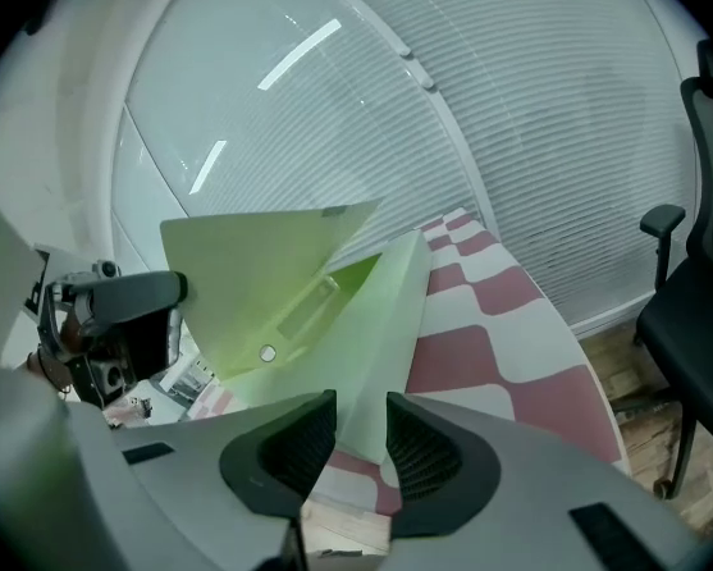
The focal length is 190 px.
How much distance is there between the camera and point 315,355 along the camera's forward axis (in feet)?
0.561

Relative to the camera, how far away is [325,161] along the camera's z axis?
1.827ft

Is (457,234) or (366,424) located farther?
(457,234)

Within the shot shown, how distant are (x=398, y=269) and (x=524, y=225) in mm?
548

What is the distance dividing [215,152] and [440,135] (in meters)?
0.820

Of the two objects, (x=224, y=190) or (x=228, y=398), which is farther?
(x=224, y=190)

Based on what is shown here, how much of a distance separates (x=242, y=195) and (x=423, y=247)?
2.442ft

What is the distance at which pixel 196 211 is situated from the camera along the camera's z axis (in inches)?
30.83

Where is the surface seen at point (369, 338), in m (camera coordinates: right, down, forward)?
(0.010, 0.044, 0.154)

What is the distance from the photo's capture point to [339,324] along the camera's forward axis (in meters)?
0.191

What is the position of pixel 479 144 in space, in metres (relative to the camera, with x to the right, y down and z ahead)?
(0.329, -0.389, 0.410)

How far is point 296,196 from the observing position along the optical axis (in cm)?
64.2

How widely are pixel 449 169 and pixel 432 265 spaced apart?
0.363 m

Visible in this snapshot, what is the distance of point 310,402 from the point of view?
0.299 ft

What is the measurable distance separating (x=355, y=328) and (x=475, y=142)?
0.587 m

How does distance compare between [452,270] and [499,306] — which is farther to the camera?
[452,270]

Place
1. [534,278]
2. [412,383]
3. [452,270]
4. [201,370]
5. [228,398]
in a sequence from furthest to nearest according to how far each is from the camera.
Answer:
[201,370]
[534,278]
[228,398]
[452,270]
[412,383]

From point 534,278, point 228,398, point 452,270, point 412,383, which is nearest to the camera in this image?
point 412,383

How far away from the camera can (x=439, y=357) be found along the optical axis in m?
0.166

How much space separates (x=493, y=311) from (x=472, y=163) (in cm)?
47.7

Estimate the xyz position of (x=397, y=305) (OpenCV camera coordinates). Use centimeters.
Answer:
(4.1, 2.0, 18.8)

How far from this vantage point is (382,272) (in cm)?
26.5

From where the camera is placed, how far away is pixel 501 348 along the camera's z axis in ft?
0.437
